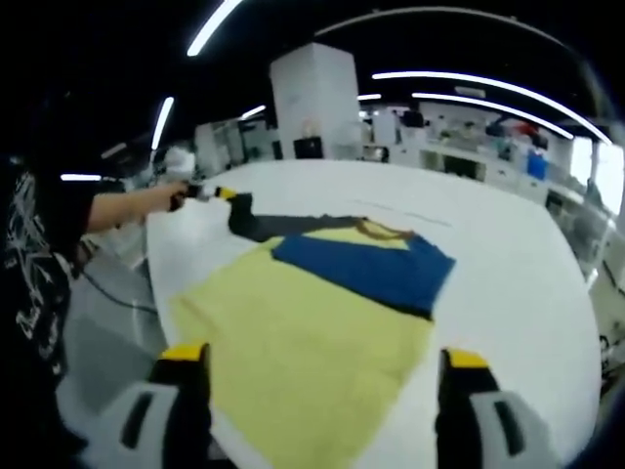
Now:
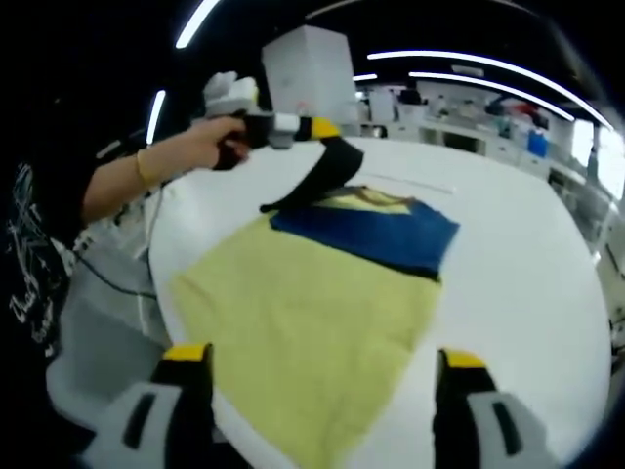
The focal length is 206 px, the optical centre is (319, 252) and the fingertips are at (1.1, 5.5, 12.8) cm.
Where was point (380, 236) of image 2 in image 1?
[377, 272]
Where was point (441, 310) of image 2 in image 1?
[433, 347]
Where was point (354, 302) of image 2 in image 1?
[350, 338]
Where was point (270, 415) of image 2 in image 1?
[267, 436]
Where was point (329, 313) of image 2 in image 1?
[325, 347]
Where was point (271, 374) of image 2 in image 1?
[268, 399]
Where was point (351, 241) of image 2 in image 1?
[348, 276]
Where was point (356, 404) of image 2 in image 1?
[348, 432]
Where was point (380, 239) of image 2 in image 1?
[377, 276]
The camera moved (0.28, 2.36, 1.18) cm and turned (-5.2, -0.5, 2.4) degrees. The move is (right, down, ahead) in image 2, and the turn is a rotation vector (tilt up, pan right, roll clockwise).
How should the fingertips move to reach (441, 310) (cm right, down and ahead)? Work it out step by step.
Match in image 1: (433, 347)
Lens distortion: too large to triangulate
Depth ≈ 18.8 cm
Right of the camera ≈ 13.2 cm
Down from the camera ≈ 6.3 cm
From the fingertips = (right, down, depth) - fingertips = (13.2, 6.3, 18.8) - (1.1, 5.5, 12.8) = (12.1, 0.8, 6.0) cm
Would the fingertips close on that exact spot? no
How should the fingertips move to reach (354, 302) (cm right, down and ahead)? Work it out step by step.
Match in image 1: (350, 338)
Lens distortion: too large to triangulate
Depth ≈ 22.0 cm
Right of the camera ≈ 3.9 cm
Down from the camera ≈ 5.5 cm
From the fingertips = (right, down, depth) - fingertips = (3.9, 5.5, 22.0) - (1.1, 5.5, 12.8) = (2.8, 0.0, 9.2) cm
Would the fingertips close on that exact spot? no
